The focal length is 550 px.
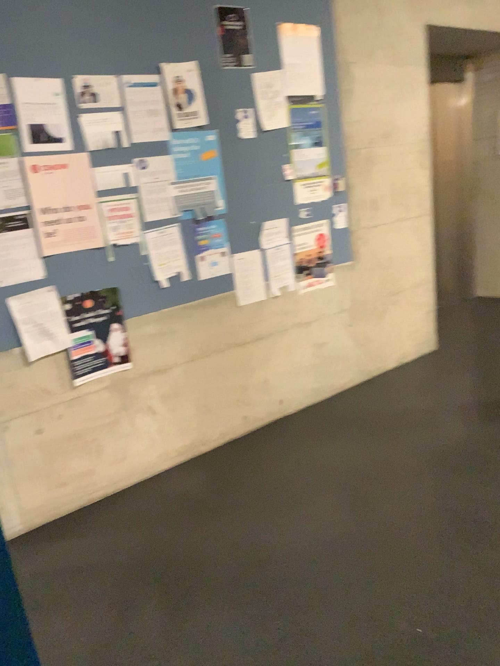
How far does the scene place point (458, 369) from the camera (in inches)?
151

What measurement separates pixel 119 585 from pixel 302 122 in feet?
8.29

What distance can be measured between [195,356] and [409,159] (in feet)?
6.66

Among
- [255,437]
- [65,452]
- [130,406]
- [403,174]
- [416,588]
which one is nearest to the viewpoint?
[416,588]

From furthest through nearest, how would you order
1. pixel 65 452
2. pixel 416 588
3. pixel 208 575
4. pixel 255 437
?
pixel 255 437 → pixel 65 452 → pixel 208 575 → pixel 416 588

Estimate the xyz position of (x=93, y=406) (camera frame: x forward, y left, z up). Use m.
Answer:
(2.68, 0.75, -0.39)

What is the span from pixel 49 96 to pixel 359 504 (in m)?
2.21

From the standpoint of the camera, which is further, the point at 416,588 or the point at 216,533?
the point at 216,533

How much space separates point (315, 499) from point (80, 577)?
41.2 inches

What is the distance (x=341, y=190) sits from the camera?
341cm

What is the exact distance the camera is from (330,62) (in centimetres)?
321

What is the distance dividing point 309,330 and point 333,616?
6.07ft

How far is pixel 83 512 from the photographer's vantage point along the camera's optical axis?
8.66 ft

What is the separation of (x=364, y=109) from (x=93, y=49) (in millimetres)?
1726

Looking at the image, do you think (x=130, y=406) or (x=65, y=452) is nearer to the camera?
(x=65, y=452)

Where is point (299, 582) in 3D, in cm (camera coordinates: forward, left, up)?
(202, -18, -94)

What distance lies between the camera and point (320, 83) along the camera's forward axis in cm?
319

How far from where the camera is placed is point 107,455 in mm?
2746

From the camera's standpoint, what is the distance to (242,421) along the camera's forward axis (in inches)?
127

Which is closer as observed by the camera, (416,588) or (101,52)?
(416,588)

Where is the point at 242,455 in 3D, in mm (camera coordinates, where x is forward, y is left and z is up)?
(3016, 36, -706)

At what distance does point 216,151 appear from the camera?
2.87 m

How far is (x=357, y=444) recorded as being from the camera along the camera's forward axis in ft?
9.77
